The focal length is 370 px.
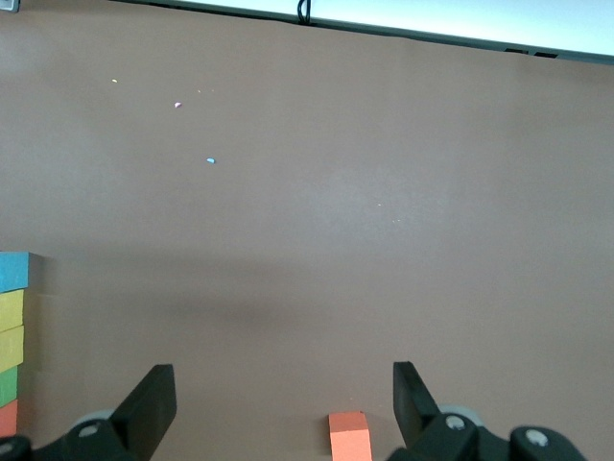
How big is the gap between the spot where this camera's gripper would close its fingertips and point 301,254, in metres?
0.454

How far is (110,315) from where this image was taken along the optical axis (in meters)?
0.617

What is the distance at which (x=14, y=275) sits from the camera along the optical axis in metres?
0.588

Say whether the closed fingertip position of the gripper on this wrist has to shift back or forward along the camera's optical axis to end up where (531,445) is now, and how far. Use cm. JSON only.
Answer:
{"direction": "back", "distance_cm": 7.1}

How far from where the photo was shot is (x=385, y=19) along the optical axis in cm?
59.6

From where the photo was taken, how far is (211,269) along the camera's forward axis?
2.024 feet

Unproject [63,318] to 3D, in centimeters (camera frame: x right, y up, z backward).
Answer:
(-41.1, -14.5, -61.7)

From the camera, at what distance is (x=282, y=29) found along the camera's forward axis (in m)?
0.610

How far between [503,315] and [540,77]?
40.4cm

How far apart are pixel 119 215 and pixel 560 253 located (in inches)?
29.19

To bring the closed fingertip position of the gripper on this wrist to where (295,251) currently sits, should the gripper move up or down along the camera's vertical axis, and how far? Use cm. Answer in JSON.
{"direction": "up", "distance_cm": 2.8}

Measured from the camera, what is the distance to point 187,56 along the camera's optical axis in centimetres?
60.9

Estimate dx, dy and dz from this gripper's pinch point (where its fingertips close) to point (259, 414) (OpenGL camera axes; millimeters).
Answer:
(-73, -248, -459)

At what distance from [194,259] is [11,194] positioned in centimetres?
32.4

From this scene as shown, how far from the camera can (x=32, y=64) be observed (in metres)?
0.607

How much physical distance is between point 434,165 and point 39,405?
0.774 meters

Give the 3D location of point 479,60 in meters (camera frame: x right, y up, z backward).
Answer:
(0.284, 0.285, -0.614)

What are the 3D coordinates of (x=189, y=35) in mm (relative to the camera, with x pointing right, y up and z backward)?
(-198, 325, -608)

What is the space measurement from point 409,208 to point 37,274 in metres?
0.629

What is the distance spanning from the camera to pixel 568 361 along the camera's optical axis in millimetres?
622

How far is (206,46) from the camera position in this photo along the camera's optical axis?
1.996 ft

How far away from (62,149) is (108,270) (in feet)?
0.704
